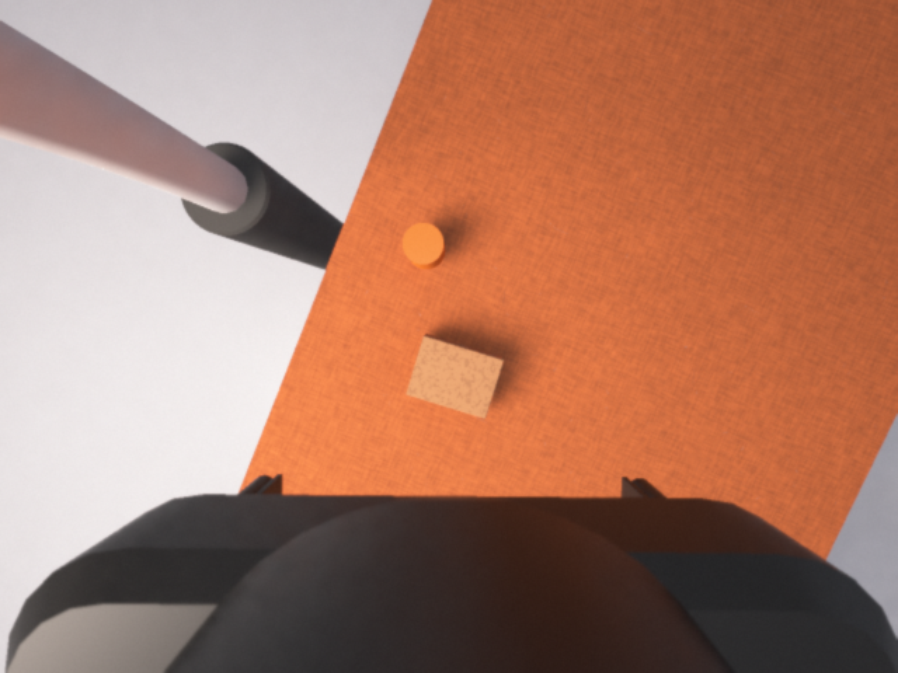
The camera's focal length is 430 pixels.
How far forward of the tool tip is the cylinder, along the tool axis?
Options: 19.8 inches | 5.4 inches | 37.7 inches | 10.4 inches
=> 10.4 inches
need to line the fingers up with the cylinder, which way, left or right?
Options: left | right
=> left
In which lateral direction, left or right, does the spot at pixel (580, 463) sit relative to the gripper?
Options: right | left
=> right
Tell me whether the spot at pixel (204, 225) is left or right of the end effector.
Options: left | right
=> left
What's the planar correction from the current tool axis to the spot at pixel (549, 58)?
Options: left: 3.8 inches; down: 12.0 inches | left: 3.8 inches; up: 12.0 inches | right: 3.8 inches; up: 12.0 inches | right: 3.8 inches; down: 12.0 inches
=> right: 3.8 inches; up: 12.0 inches
my fingertips and the box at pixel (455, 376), less than 23 inches apart?
Options: No | Yes
=> Yes
